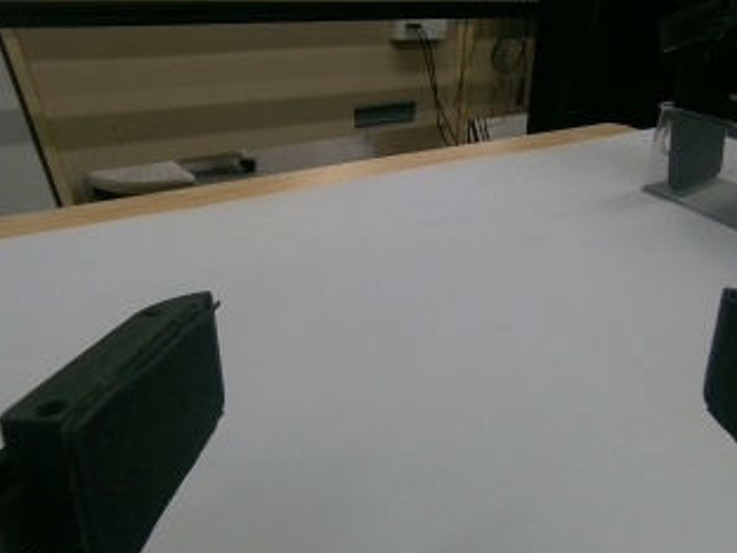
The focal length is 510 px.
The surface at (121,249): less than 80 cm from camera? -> Yes
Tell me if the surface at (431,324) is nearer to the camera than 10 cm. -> No
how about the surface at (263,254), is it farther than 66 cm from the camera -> No
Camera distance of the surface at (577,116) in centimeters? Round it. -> 138
